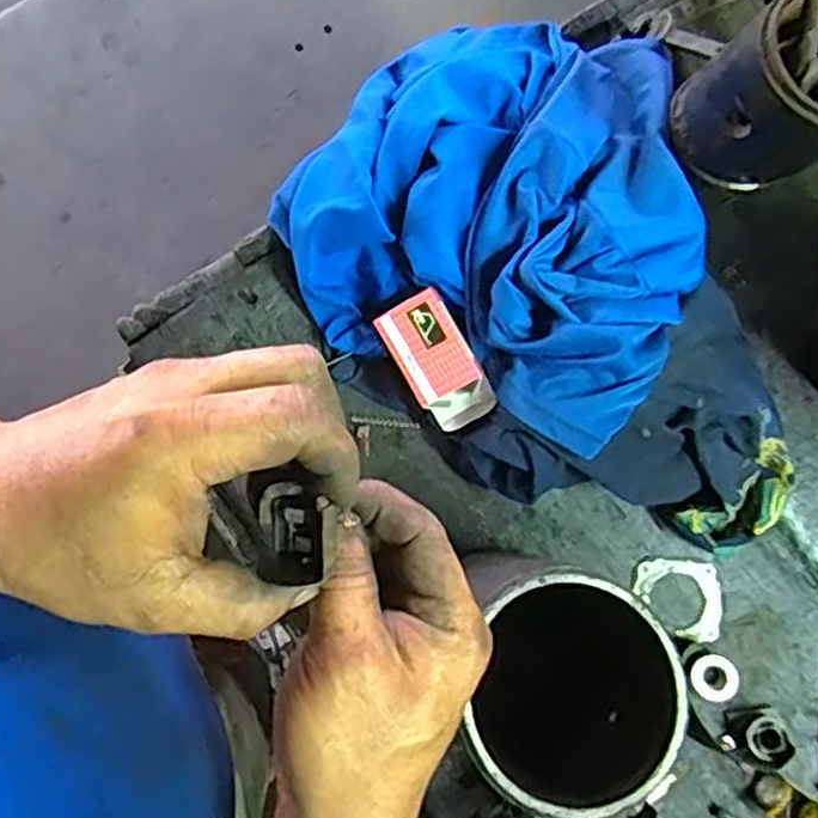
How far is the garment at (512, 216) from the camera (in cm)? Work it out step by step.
Opposite edges: (268, 219), (705, 219)
Real size ~ 27.8 cm
Apparent size = 705 - 268 = 437 px
Focal length ~ 770 px
Depth = focal length * real size / apparent size = 770 * 27.8 / 437 = 49.0 cm
